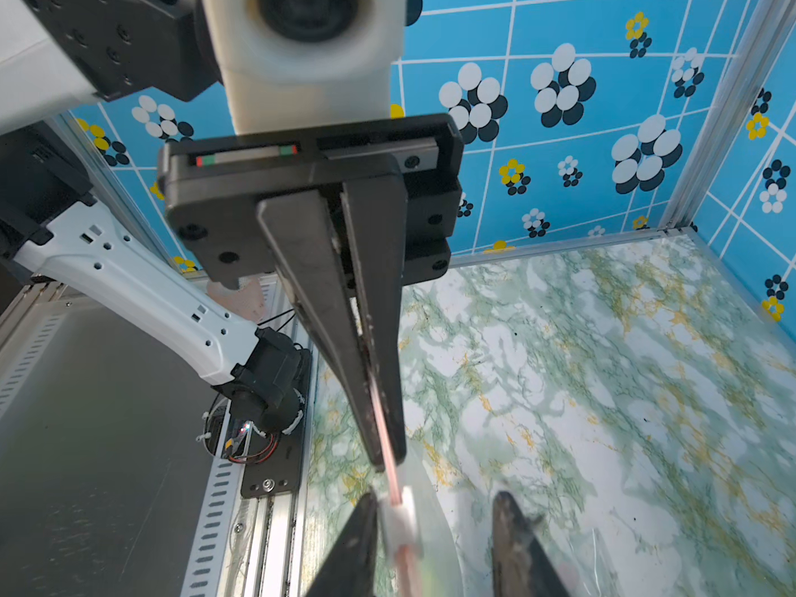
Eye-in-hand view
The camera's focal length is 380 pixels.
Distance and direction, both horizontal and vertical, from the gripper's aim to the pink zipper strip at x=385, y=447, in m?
Left by 0.012 m, then up by 0.004 m.

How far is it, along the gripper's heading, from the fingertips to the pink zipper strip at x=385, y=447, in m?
About 0.016 m.

